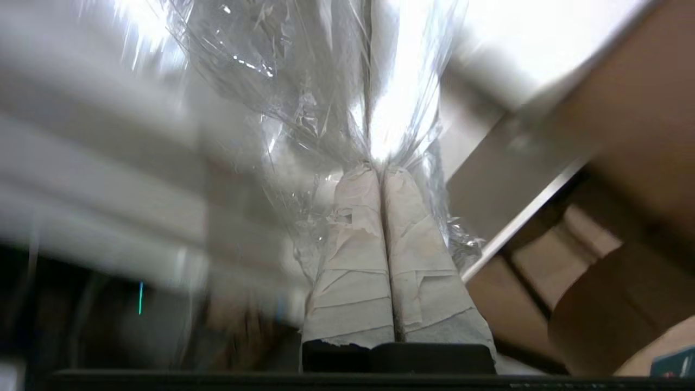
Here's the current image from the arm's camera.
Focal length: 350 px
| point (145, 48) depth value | 33.0 cm. |
